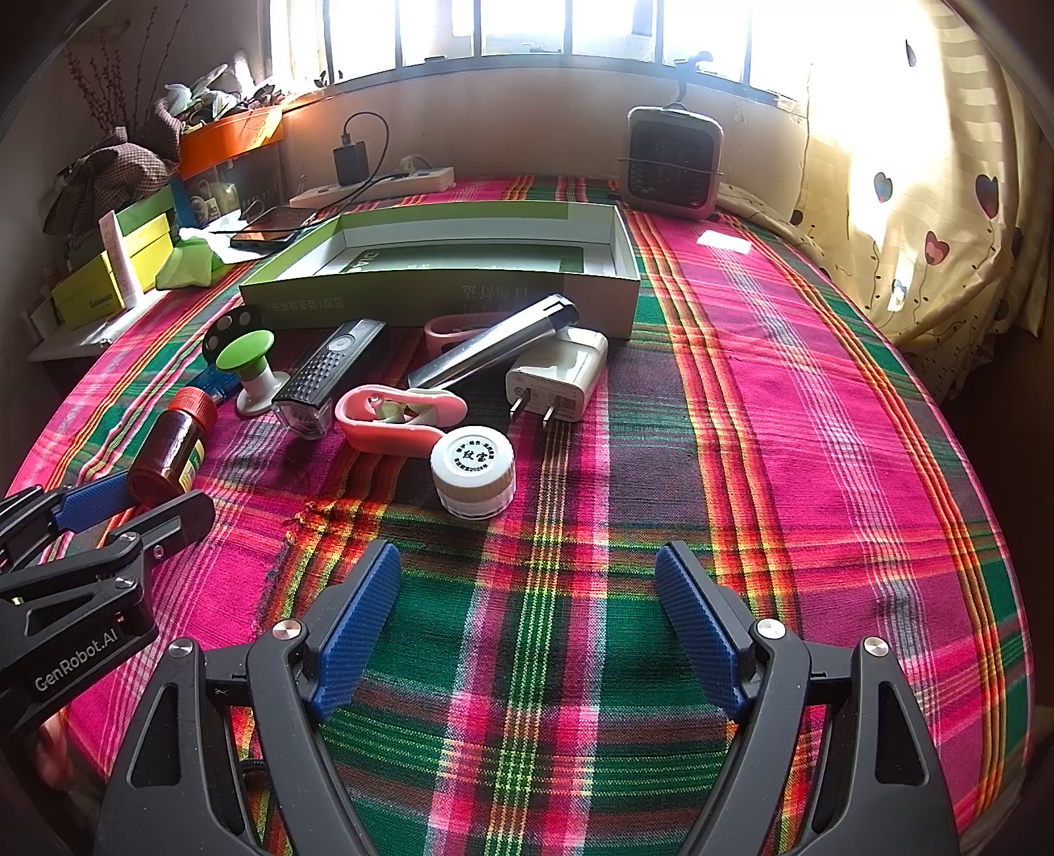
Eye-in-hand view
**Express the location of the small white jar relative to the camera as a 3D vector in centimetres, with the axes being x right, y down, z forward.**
(-1.6, 0.8, 12.5)

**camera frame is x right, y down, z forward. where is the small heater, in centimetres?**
(16.5, -31.1, 35.0)

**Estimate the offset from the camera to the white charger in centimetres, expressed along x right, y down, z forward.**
(1.4, -2.4, 15.3)

